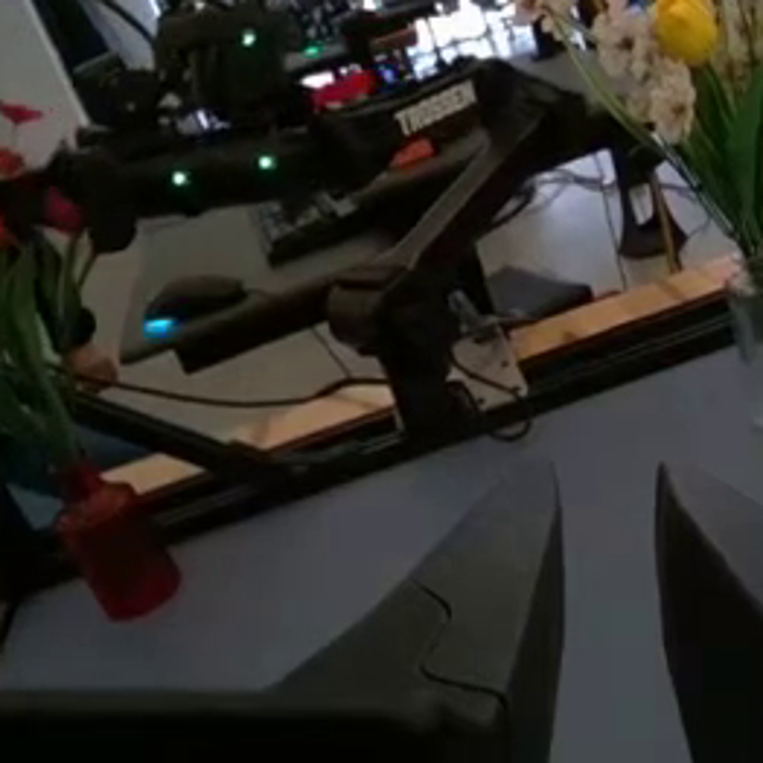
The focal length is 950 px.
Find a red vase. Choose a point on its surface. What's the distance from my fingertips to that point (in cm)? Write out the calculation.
Where the fingertips would meet: pixel (614, 500), depth ≈ 10.9 cm
Red vase: pixel (120, 546), depth ≈ 68.9 cm
Ahead = object depth - fingertip depth = 68.9 - 10.9 = 58.0 cm
Right of the fingertips ≈ -30.4 cm
Down from the fingertips ≈ 13.3 cm
Total distance = sqrt(ahead^2 + right^2 + down^2) = sqrt(58.0^2 + (-30.4)^2 + 13.3^2) = 66.8 cm
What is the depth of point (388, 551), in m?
0.688
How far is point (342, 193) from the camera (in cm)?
70.4
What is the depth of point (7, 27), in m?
5.172
